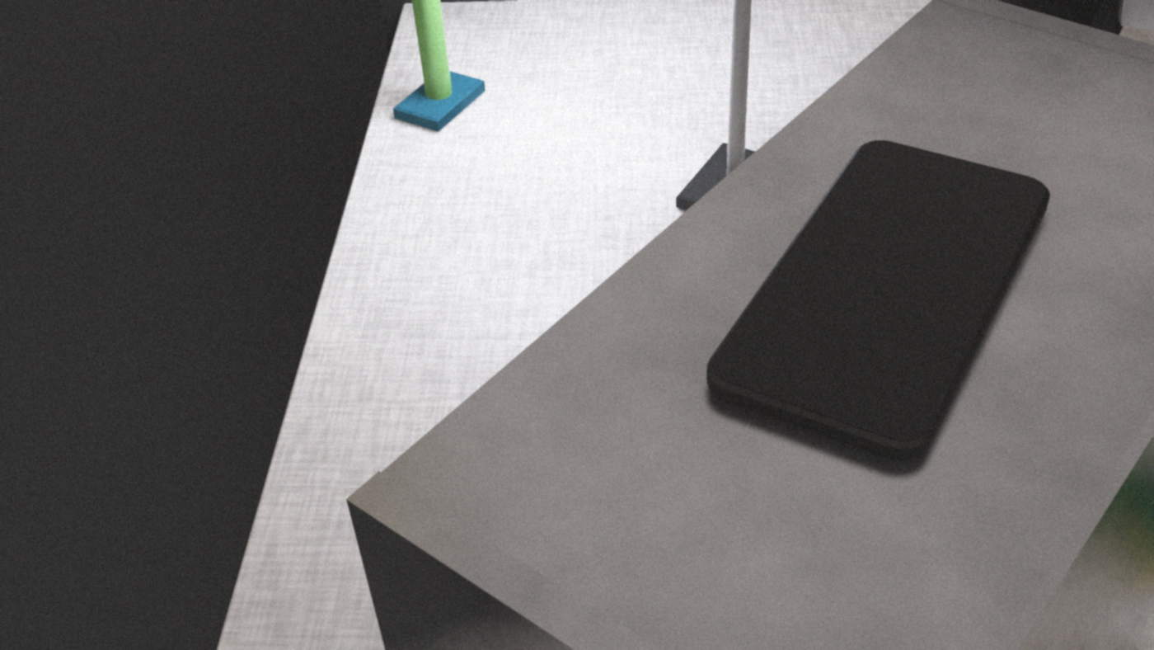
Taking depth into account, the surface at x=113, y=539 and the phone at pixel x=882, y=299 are 150 centimeters apart.
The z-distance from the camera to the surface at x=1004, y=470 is 39 centimeters.
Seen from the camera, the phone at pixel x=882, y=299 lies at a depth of 44 centimeters.
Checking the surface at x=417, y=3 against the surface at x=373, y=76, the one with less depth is the surface at x=417, y=3.
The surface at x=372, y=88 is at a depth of 254 centimeters.
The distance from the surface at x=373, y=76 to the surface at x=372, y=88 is 5 centimeters.
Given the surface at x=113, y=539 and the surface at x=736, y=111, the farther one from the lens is the surface at x=113, y=539.
